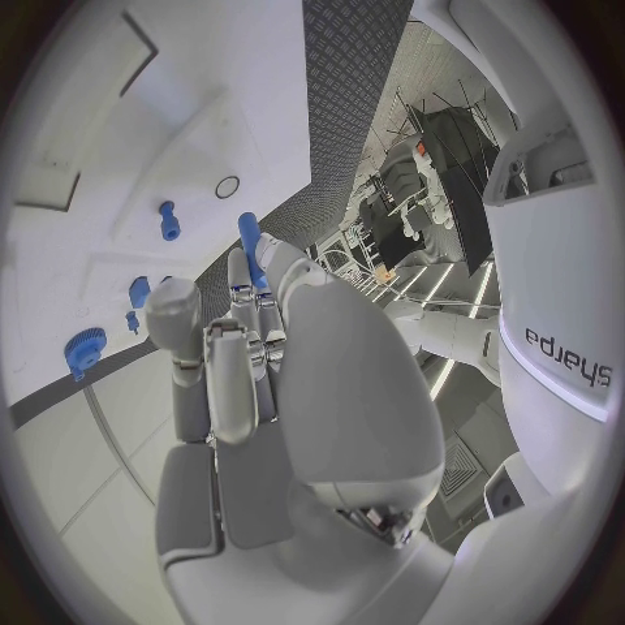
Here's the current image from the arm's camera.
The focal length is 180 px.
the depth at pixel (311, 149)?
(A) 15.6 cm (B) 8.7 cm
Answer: (A)
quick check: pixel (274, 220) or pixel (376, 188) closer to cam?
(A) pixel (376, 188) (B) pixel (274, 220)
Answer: (B)
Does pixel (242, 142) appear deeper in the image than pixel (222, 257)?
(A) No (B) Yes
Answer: (A)
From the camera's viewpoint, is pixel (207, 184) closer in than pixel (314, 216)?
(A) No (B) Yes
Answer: (B)
